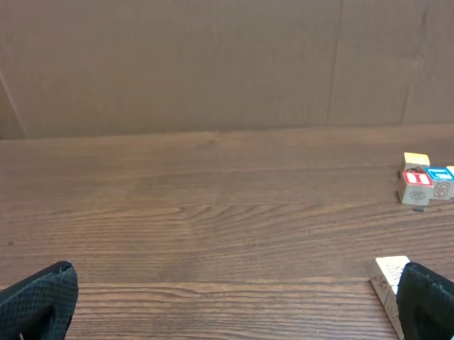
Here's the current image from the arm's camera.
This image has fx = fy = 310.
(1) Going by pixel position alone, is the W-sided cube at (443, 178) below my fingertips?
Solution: no
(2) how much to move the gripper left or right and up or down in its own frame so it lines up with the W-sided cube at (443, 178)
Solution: right 26.0cm, down 10.2cm
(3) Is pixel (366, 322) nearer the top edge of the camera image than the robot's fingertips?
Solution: no
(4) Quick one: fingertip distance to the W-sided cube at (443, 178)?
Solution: roughly 38.6cm
